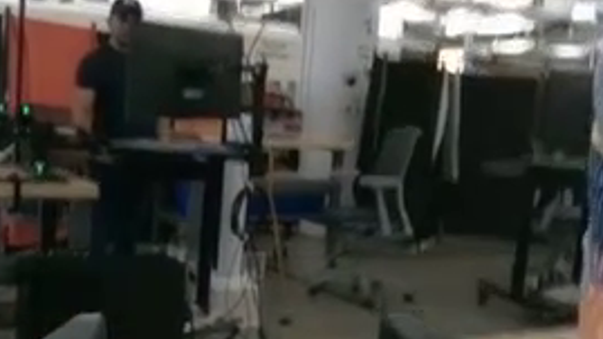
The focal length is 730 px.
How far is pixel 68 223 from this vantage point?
2.982 metres

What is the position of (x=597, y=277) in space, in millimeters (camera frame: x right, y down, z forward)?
(95, 36, 255)

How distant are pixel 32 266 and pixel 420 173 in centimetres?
307.1

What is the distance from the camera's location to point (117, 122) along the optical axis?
316.9cm

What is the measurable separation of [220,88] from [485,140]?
8.164 feet

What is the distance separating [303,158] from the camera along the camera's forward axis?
17.404 ft

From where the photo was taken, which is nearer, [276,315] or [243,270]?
[243,270]

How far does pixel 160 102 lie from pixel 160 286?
888 mm

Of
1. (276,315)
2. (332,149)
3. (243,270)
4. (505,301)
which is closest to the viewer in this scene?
(243,270)

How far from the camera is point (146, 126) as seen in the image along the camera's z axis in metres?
3.228

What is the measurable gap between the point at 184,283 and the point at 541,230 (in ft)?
10.289

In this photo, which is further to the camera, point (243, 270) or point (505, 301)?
point (505, 301)

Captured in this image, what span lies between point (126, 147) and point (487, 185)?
9.800 feet

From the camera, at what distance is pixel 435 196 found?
516.9cm

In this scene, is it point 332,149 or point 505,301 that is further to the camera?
point 332,149

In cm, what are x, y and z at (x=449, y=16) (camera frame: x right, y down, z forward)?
(107.7, -114.0, 581.9)

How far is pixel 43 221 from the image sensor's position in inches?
115.54

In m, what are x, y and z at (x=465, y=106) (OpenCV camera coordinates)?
(1.087, -0.421, 5.266)

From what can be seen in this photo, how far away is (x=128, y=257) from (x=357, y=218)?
2.435m

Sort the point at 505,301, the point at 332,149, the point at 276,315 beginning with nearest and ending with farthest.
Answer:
the point at 276,315 → the point at 505,301 → the point at 332,149

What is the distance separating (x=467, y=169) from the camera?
5.311 m

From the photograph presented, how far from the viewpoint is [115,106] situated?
3171 mm

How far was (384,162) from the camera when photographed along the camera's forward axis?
195.53 inches
